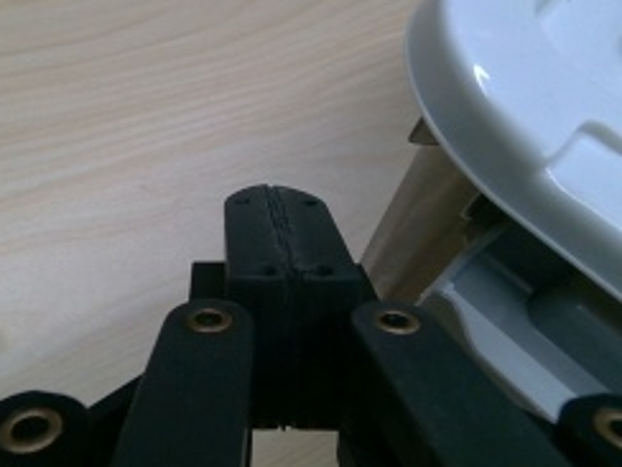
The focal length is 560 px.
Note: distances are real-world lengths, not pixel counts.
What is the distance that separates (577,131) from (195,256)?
5.51 inches

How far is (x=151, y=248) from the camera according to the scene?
0.207 m

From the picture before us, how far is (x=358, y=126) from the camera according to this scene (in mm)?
272

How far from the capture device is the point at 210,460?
0.052 meters

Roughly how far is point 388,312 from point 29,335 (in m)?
0.148

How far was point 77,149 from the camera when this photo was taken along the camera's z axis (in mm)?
222

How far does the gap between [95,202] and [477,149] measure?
0.155 meters

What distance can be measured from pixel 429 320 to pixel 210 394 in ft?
0.109

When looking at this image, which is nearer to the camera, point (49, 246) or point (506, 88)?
point (506, 88)

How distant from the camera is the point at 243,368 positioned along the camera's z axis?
66mm

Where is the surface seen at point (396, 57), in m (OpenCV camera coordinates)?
(0.045, -0.096, 0.307)

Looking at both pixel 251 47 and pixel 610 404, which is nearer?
pixel 610 404

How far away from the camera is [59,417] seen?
0.059m

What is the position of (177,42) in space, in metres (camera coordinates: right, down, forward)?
(-0.068, -0.097, 0.270)

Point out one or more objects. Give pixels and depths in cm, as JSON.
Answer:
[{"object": "grey latch", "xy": [539, 330], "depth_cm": 10.0}]

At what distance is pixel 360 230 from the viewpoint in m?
0.240

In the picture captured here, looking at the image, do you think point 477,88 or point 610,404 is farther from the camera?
point 477,88

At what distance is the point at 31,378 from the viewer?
17.3cm
